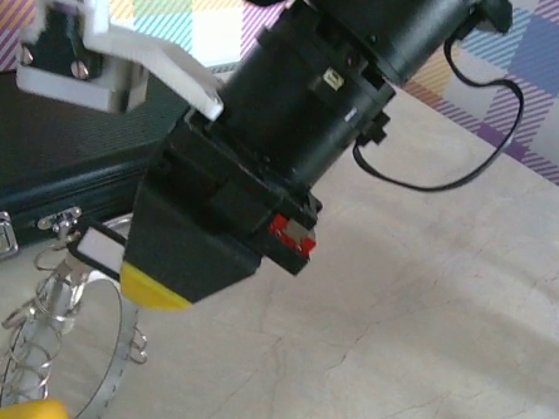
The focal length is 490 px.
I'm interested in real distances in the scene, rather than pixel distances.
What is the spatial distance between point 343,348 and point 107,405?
0.183 metres

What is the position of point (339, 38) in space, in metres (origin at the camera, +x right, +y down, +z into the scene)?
(0.022, -0.063, 0.183)

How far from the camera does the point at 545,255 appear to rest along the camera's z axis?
21.08 inches

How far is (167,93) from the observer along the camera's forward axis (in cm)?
54.2

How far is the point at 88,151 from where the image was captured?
445 mm

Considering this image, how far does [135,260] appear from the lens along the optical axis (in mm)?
211

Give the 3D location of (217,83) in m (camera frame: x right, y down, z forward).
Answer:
(-0.025, -0.052, 0.211)

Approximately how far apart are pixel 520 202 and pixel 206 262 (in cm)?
52.6

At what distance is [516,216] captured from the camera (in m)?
0.587

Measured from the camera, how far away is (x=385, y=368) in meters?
0.391

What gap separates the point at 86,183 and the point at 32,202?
0.144 feet

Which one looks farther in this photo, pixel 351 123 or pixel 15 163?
pixel 15 163

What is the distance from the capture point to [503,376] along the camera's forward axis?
0.399 meters

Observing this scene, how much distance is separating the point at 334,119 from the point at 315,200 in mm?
37

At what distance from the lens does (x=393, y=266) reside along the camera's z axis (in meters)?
0.487

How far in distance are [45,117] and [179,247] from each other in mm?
335

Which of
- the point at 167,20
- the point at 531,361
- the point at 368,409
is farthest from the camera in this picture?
the point at 167,20

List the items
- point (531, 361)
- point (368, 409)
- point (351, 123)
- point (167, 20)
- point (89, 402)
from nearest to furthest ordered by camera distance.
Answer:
point (351, 123), point (89, 402), point (368, 409), point (531, 361), point (167, 20)

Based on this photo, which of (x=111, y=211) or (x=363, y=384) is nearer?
(x=363, y=384)

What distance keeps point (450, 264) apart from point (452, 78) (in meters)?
0.447

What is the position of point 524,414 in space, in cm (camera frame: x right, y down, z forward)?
(19.7, 16.5, 37.2)

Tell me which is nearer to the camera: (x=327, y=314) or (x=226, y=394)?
(x=226, y=394)

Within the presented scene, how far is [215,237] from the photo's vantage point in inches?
8.16
